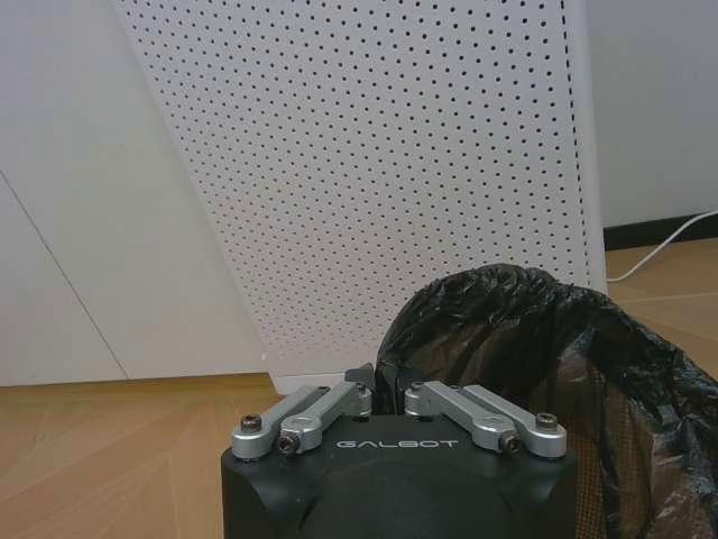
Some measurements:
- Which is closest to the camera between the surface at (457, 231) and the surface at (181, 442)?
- the surface at (457, 231)
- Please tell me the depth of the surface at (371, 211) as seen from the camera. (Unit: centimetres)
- 58.4 centimetres
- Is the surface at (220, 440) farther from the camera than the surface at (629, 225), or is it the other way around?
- the surface at (629, 225)
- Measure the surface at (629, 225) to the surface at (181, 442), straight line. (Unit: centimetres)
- 106.3 centimetres
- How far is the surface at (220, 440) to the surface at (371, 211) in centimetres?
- 53.2 centimetres
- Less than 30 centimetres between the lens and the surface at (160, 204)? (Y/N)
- N
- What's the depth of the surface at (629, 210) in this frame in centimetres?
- 98.7 centimetres
